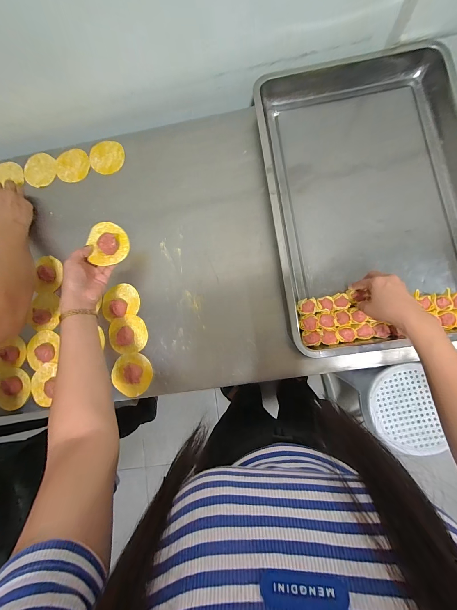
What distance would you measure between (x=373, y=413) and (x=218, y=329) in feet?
1.98

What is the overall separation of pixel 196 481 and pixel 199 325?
12.94 inches

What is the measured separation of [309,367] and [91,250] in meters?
0.47

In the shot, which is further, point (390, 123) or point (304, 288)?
point (390, 123)

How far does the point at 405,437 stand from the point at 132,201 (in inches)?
38.49

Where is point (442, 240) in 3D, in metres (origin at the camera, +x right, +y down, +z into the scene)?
(0.426, -0.128, 0.509)

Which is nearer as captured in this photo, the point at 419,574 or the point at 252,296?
the point at 419,574

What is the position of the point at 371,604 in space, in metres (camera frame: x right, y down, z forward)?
(0.078, 0.164, 0.140)

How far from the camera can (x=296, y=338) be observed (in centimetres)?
46.2

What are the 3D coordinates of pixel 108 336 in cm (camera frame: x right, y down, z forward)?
(-25.3, 6.7, 54.1)

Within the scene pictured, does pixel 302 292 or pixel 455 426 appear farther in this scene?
pixel 302 292

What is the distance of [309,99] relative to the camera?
58.2 centimetres

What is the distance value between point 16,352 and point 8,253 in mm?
214

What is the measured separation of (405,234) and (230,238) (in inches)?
14.30

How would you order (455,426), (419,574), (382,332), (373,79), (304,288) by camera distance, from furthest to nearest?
(373,79)
(304,288)
(382,332)
(455,426)
(419,574)

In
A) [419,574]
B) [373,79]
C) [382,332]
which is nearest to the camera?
[419,574]

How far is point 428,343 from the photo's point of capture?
0.34 meters

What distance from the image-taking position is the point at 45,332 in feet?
1.81

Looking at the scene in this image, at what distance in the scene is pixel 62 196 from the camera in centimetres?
59.0

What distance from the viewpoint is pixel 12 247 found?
47.8cm

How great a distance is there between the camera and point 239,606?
5.76 inches

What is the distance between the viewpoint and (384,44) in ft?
1.75

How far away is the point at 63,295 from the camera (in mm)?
413
